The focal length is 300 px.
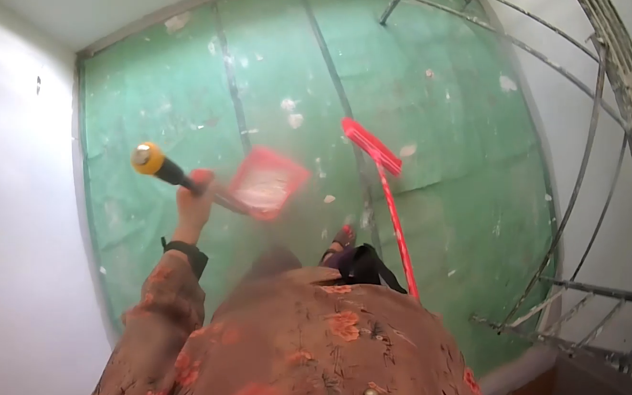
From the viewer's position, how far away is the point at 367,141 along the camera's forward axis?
1.11 meters

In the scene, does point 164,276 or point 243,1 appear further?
point 243,1

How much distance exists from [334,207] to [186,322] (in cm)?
106.2

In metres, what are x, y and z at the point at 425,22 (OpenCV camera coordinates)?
(0.670, -0.986, 1.395)

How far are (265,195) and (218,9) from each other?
3.845ft

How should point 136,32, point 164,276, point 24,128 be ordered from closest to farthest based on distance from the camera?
point 164,276
point 24,128
point 136,32

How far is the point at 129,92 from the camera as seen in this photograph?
1373 millimetres

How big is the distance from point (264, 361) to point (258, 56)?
4.845 feet

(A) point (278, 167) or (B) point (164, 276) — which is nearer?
(B) point (164, 276)

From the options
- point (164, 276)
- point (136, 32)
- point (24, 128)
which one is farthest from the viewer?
point (136, 32)

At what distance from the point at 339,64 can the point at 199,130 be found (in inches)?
31.19

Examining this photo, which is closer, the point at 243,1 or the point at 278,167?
the point at 278,167

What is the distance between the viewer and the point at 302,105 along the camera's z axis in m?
1.38

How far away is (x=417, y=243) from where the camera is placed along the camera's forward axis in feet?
4.48

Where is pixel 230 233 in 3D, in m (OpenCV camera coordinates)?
(-0.401, 0.172, 1.343)

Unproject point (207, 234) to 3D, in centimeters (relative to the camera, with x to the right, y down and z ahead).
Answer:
(-51.2, 18.0, 132.6)

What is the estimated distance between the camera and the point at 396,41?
1.41 m

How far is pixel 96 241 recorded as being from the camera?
129.4 cm

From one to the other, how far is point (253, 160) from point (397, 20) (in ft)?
3.77

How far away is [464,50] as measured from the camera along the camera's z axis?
1.39 metres

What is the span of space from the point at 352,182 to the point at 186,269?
1008 mm

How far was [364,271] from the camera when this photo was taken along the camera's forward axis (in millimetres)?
373

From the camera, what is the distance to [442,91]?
1.39 meters
